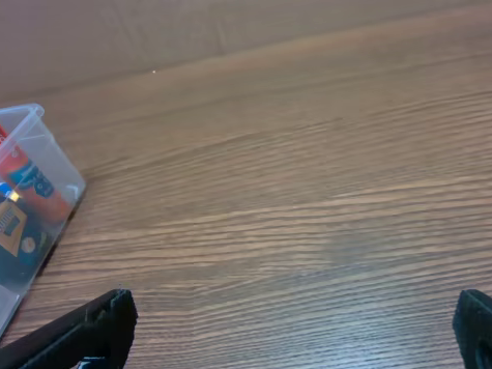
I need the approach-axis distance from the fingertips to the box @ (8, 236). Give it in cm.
16.5
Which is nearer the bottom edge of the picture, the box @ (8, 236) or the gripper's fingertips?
the gripper's fingertips
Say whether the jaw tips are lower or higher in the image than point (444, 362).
higher
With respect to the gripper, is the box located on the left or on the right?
left
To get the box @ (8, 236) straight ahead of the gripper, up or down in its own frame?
down
